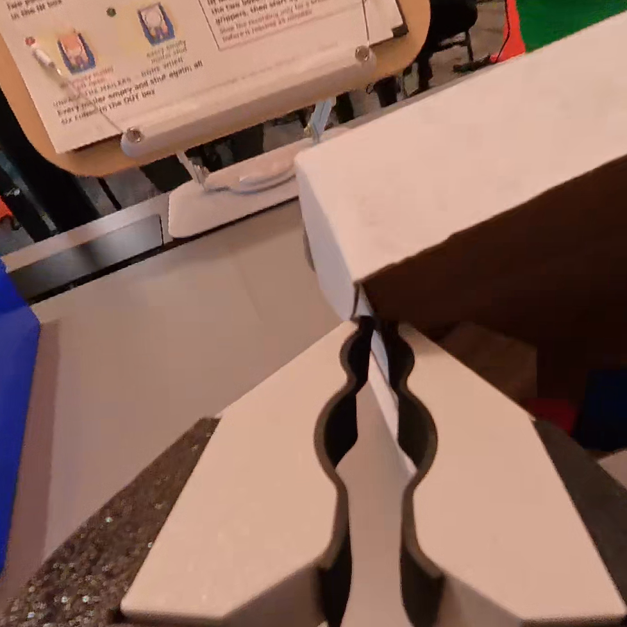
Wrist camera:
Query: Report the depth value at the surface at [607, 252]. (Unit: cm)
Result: 20.2 cm.
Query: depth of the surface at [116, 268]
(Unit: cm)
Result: 54.1 cm.
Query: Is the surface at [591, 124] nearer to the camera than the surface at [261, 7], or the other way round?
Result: The surface at [591, 124].
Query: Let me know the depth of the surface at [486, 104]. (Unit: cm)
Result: 13.1 cm.
